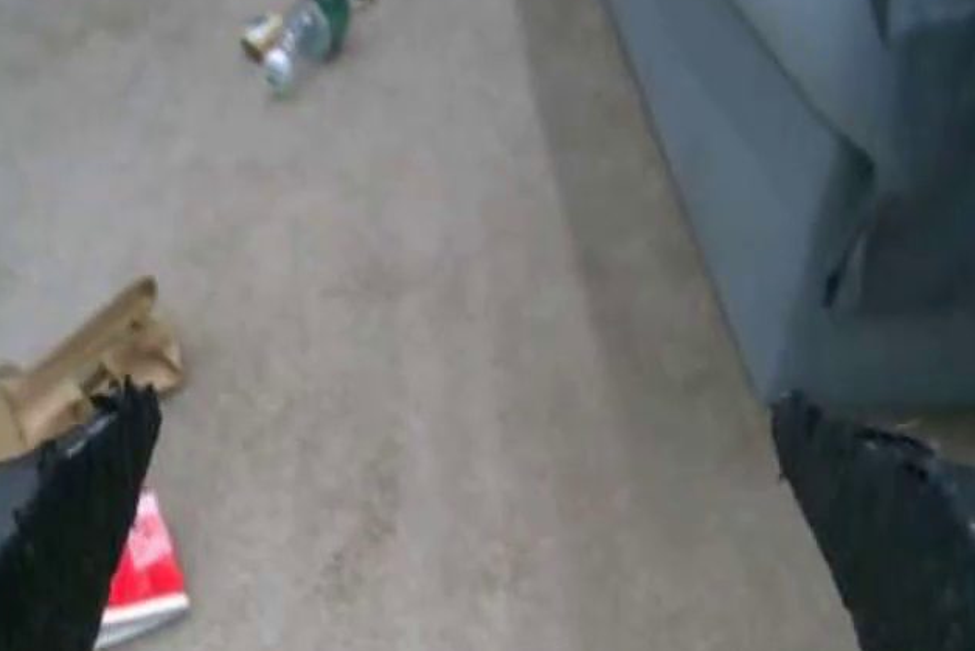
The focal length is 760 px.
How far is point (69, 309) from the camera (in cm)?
68.8
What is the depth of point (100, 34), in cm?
103.9
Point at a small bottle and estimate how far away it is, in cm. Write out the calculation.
Pixel: (315, 28)
Edges: (283, 24), (336, 55)
Size in pixels = sqrt((336 - 283)**2 + (55 - 24)**2) = 61 px
True size ~ 7.4 cm
Depth = focal length * true size / size in pixels = 760 * 7.4 / 61 = 92.2 cm
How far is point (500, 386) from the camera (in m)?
0.608
